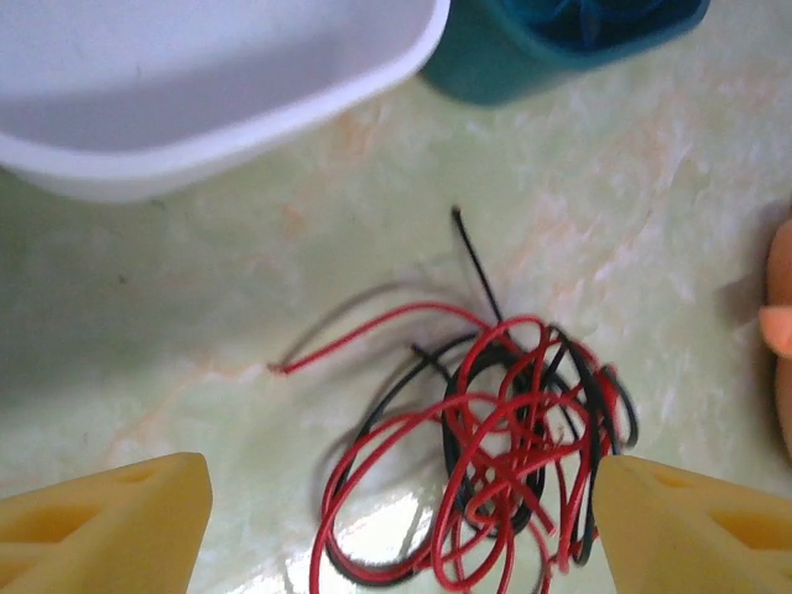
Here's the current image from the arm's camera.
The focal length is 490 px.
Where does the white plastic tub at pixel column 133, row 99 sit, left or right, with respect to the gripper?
left
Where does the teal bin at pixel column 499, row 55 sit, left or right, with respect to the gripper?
right
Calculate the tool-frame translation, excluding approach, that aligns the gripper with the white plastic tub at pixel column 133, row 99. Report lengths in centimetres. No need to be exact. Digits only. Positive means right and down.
[-10, -5]
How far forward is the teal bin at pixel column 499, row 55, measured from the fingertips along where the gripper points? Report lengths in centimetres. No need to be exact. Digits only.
14
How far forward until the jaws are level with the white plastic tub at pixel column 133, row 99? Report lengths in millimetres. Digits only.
113
